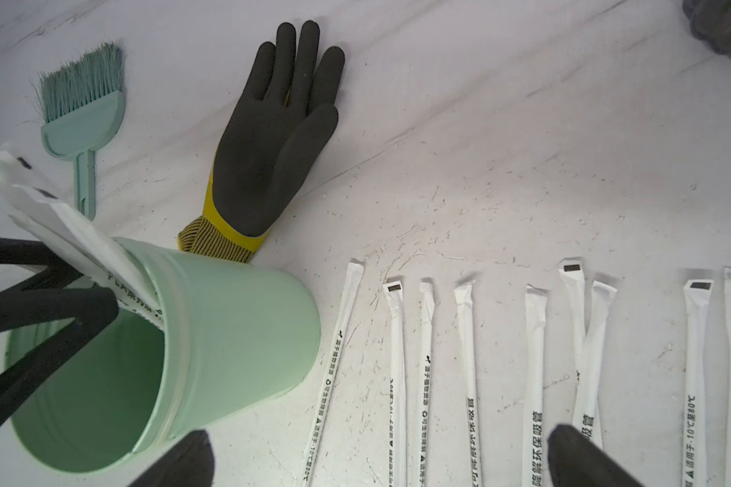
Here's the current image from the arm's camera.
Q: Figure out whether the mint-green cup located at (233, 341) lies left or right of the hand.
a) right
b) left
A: b)
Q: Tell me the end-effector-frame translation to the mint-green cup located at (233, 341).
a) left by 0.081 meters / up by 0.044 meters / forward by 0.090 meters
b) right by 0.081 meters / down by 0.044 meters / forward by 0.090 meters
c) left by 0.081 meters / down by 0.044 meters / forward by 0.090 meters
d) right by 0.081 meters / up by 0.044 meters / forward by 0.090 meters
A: c)
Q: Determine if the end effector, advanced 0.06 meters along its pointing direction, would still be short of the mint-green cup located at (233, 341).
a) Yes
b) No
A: a)
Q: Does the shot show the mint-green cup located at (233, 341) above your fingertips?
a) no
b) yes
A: b)
